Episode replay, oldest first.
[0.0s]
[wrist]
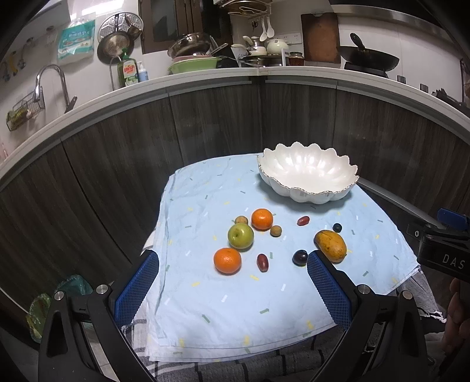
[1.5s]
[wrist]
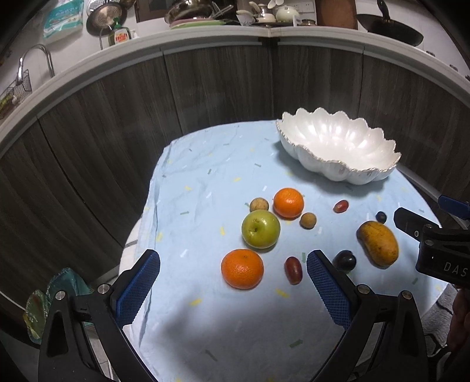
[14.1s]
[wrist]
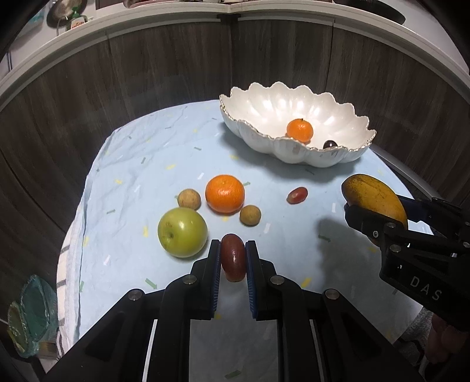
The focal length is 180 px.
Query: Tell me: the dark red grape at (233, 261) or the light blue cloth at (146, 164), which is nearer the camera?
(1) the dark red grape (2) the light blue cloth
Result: 1
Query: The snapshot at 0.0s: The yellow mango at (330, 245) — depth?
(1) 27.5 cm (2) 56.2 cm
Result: 1
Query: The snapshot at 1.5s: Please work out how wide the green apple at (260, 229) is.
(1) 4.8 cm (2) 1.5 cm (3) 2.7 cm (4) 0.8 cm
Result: 1
